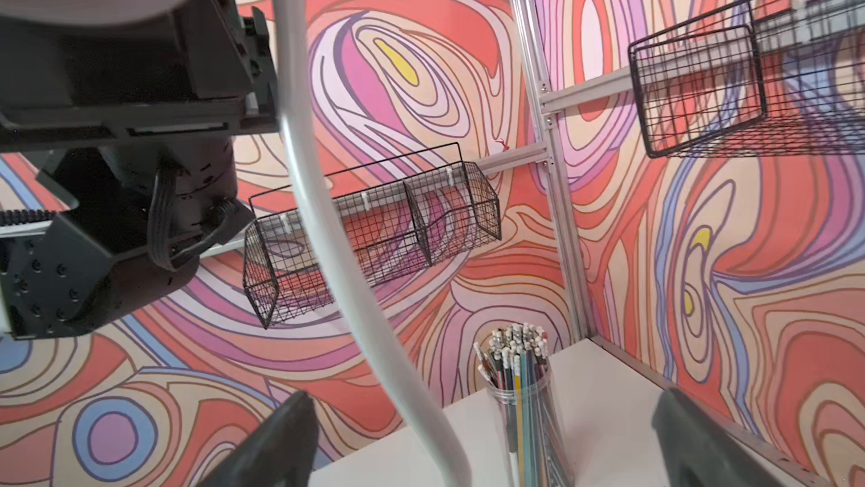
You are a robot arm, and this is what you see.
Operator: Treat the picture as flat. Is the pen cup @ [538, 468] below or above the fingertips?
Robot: In the picture, the pen cup @ [538, 468] is below the fingertips.
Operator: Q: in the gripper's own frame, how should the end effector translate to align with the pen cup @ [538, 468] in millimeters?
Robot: The in-plane displacement between the gripper axis and the pen cup amounts to 62 mm to the right and 383 mm down.
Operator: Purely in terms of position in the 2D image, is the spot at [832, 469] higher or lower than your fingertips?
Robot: In the 2D image, the spot at [832, 469] appears lower than the fingertips.
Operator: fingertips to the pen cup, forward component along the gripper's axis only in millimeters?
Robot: The pen cup lies ahead of the gripper tips, along the gripper axis, by 206 mm.
